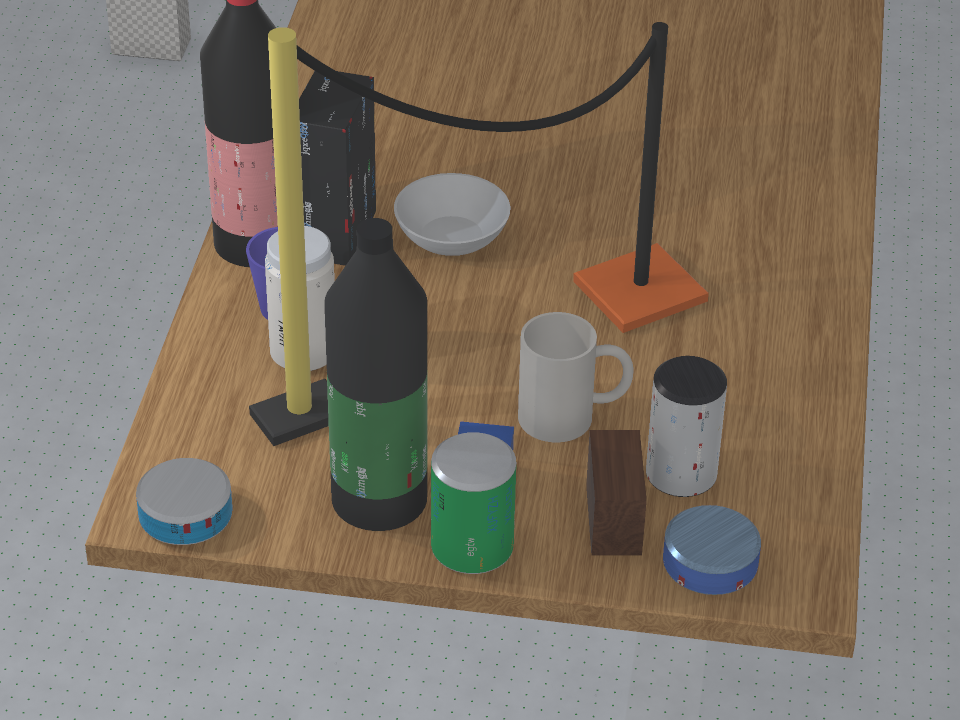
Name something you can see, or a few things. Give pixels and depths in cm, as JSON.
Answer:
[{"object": "box", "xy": [337, 160], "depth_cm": 236.3}, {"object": "mug", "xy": [562, 376], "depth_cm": 219.8}]

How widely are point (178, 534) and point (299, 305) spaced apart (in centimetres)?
23.4

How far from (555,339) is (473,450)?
21.6 centimetres

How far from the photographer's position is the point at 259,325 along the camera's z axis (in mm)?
2376

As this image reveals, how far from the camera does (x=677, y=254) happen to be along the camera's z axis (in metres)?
2.472

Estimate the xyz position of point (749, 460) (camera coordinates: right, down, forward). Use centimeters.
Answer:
(25.3, 9.4, 223.7)

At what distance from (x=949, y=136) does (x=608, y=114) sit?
1417mm

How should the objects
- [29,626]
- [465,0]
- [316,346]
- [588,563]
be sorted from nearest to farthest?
1. [588,563]
2. [316,346]
3. [465,0]
4. [29,626]

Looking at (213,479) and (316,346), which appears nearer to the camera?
(213,479)

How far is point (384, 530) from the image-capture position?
216.0cm

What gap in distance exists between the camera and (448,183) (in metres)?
2.508

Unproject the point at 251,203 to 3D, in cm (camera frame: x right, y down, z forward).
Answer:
(-22.9, -15.7, 239.2)

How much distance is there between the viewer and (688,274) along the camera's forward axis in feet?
7.950

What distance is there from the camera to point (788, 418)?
2.283m

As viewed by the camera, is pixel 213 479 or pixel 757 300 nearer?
pixel 213 479

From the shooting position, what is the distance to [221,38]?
229.2 cm

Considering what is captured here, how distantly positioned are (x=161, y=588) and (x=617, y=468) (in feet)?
3.794

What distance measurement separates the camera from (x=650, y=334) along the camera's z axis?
2.374 metres
